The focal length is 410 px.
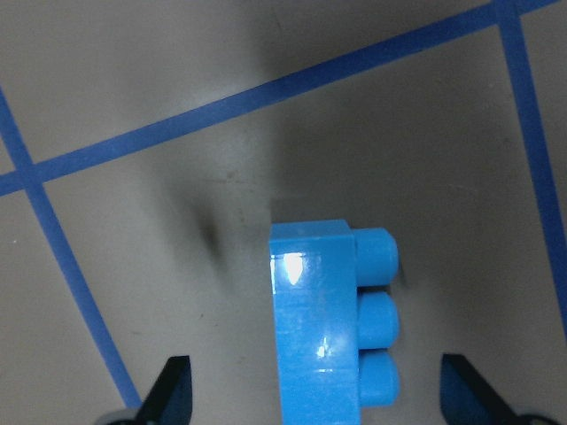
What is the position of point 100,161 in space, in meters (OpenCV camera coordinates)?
(-0.089, -0.025, 0.198)

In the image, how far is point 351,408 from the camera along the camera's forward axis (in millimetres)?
192

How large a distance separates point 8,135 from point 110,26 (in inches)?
2.85

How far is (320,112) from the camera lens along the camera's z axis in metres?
0.191

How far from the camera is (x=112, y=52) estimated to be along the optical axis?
188 millimetres

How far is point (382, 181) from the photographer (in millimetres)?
198

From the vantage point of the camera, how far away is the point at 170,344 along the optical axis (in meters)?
0.220

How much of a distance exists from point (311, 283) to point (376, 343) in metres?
0.044

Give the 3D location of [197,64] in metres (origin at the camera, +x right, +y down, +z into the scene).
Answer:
(-0.041, -0.069, 0.188)

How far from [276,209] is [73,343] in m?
0.133

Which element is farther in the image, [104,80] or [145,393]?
[145,393]

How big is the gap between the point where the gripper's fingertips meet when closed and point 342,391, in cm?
4.1

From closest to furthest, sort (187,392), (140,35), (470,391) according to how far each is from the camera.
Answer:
(470,391), (187,392), (140,35)

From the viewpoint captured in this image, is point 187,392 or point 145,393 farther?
point 145,393

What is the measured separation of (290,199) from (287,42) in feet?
0.236

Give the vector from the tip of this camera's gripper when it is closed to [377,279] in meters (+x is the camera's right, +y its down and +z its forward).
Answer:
(0.029, -0.028, 0.024)

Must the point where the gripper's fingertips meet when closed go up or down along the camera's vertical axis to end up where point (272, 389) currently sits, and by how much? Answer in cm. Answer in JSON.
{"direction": "down", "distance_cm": 3.8}

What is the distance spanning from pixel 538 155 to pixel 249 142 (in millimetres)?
136

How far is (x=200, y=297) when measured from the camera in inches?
8.42

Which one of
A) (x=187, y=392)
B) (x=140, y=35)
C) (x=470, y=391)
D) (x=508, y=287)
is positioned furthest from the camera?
(x=508, y=287)

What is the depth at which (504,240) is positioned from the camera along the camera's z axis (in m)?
0.203

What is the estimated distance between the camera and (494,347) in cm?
21.6

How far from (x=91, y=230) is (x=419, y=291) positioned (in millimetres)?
169

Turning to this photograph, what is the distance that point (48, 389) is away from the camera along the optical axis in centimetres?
22.8

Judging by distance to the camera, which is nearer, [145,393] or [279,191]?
[279,191]

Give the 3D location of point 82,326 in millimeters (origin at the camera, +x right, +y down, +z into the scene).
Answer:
(-108, 60, 218)

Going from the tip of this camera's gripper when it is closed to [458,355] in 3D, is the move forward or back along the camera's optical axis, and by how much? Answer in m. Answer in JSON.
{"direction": "back", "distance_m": 0.019}
